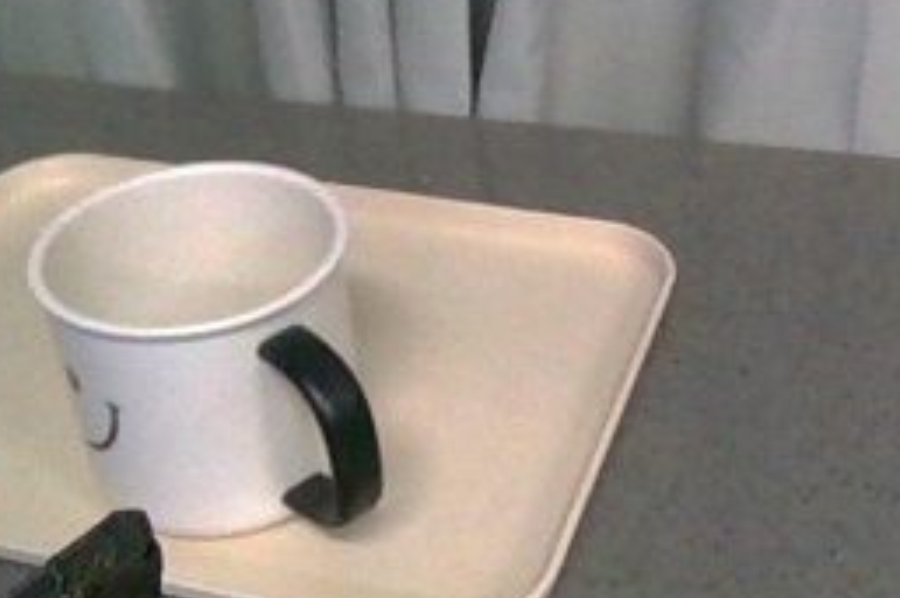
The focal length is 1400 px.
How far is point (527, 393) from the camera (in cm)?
50.7
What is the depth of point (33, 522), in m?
0.45
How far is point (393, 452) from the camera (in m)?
0.48
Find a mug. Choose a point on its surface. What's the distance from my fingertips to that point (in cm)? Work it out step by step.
Where the fingertips would meet: at (733, 560), depth ≈ 10.0 cm
Mug: at (190, 292), depth ≈ 48.1 cm
Ahead = object depth − fingertip depth = 48.1 − 10.0 = 38.1 cm
Right of the fingertips ≈ -15.7 cm
Down from the fingertips ≈ -0.7 cm
Straight-line distance = √(ahead² + right² + down²) = √(38.1² + (-15.7)² + (-0.7)²) = 41.2 cm
